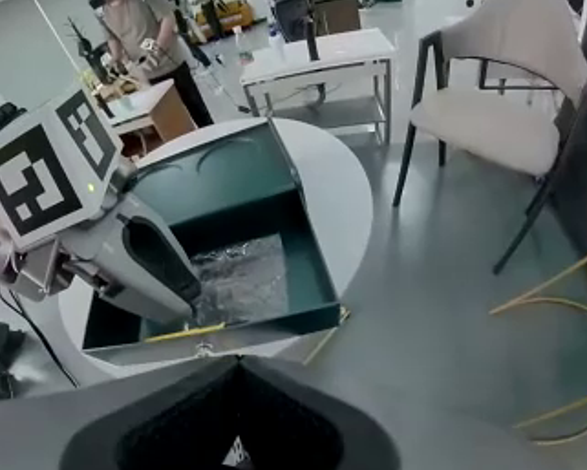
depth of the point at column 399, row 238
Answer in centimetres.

112.1

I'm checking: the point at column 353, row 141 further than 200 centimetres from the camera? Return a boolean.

False

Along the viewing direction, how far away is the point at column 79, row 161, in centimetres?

12.2

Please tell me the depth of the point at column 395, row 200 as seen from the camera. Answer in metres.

1.194

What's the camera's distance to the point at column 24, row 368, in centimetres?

98.6

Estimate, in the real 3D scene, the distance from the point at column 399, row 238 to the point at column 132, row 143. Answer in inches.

71.2

